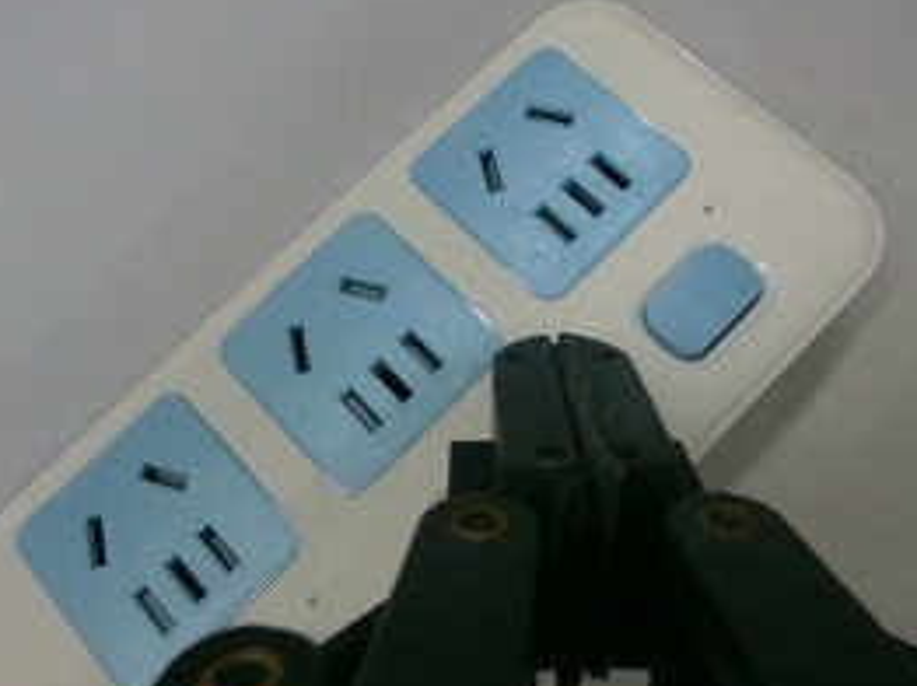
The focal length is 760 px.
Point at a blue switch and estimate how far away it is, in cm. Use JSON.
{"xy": [701, 299], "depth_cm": 11.6}
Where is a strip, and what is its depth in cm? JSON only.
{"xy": [355, 348], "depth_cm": 12.0}
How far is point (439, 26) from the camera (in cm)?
17.2
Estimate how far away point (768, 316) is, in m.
0.116
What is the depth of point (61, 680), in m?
0.111
